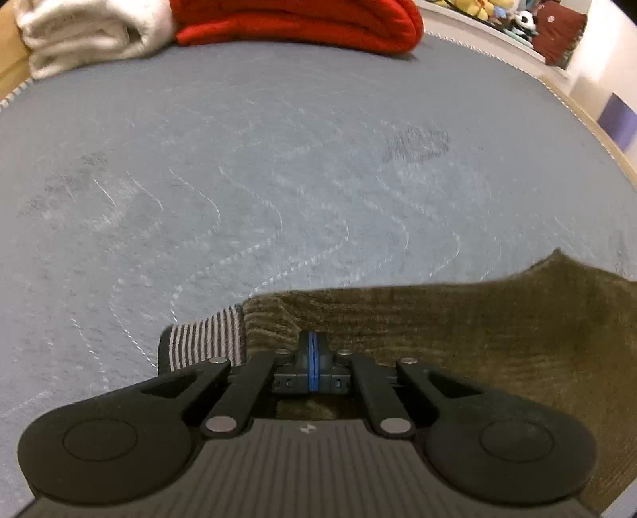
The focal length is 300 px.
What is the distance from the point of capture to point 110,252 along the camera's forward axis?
0.688ft

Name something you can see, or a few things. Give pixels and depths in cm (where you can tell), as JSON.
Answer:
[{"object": "grey quilted mattress", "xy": [278, 159], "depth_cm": 28.6}, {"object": "folded white towel", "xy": [80, 31]}, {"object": "red blanket", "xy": [299, 20], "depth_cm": 48.5}]

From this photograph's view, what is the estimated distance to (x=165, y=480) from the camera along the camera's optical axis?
0.040 metres

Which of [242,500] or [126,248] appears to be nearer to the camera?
[242,500]

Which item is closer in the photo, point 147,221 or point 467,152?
point 147,221

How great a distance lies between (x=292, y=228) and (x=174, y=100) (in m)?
0.309

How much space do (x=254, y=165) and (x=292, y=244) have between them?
105 millimetres

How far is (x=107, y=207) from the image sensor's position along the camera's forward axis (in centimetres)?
23.5

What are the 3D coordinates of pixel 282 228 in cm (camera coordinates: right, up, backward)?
(-2.2, 3.0, -23.5)

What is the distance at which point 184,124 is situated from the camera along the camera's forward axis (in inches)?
12.43

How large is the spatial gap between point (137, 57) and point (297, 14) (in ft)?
1.293

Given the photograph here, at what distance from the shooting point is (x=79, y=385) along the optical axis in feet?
0.491

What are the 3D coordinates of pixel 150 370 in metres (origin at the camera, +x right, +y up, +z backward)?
(-0.105, -0.069, -0.165)

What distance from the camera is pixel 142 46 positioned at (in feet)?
1.476

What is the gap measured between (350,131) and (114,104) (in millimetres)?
390

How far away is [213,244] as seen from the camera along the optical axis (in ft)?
0.729

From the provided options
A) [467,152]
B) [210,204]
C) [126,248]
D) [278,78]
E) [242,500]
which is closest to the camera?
[242,500]

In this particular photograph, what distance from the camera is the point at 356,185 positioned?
274 mm
